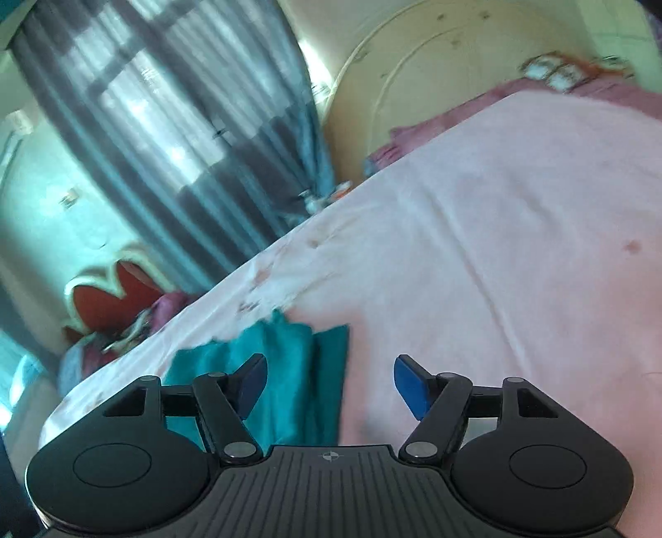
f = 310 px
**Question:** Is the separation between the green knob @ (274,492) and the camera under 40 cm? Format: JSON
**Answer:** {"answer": null}

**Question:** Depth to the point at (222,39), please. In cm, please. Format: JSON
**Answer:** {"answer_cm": 101.0}

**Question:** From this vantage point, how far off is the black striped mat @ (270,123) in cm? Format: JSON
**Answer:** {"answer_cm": null}

